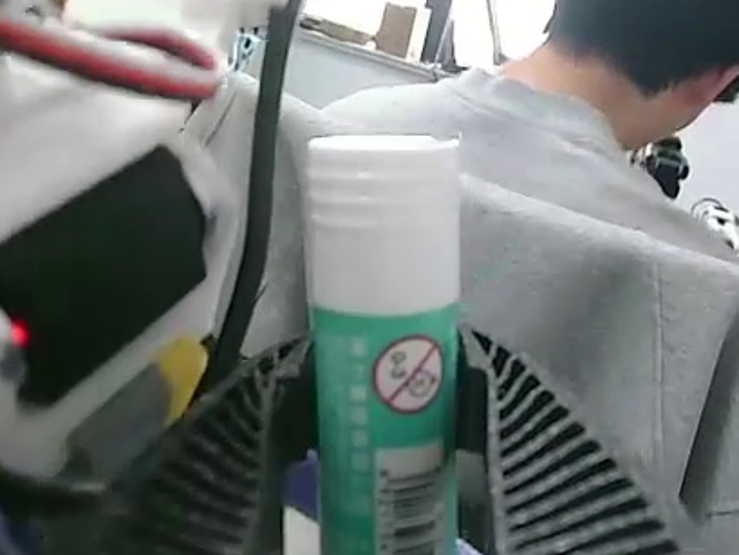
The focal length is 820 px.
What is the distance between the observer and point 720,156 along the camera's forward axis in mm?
1476

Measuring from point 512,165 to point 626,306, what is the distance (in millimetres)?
140

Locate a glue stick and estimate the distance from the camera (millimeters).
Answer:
[385, 324], 119 millimeters

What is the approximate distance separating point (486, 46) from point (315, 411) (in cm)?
175.8

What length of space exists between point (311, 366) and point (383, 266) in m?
0.021

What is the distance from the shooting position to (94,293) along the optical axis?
0.113m

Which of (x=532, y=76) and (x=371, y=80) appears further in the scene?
(x=371, y=80)

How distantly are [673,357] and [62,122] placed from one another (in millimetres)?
391

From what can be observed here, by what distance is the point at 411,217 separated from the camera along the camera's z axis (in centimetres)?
11.6

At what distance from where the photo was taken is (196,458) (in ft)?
0.341

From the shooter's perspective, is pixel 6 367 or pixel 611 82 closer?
pixel 6 367

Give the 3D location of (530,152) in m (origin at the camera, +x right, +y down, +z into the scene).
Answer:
(0.109, -0.085, 0.546)

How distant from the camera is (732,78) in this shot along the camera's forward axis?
1.951ft

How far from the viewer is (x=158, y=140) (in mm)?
116

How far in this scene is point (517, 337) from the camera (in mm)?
474

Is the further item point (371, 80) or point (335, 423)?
point (371, 80)

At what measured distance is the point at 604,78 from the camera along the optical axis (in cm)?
58.1

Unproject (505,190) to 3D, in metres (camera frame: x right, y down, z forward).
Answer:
(0.083, -0.053, 0.492)
